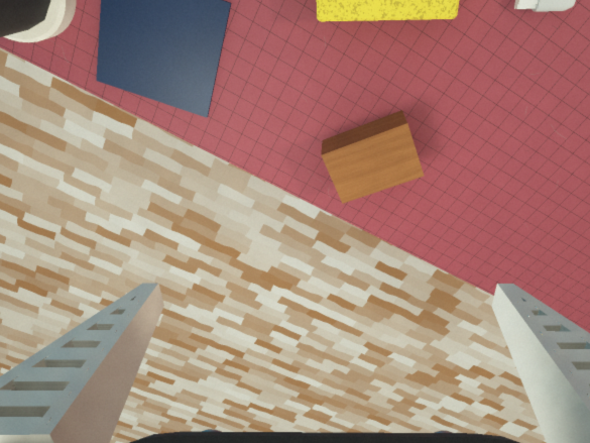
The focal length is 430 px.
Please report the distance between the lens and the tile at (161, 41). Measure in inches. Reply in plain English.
15.1 inches.

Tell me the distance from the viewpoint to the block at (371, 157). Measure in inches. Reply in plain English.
Looks like 15.3 inches.

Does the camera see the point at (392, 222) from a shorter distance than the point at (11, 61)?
yes

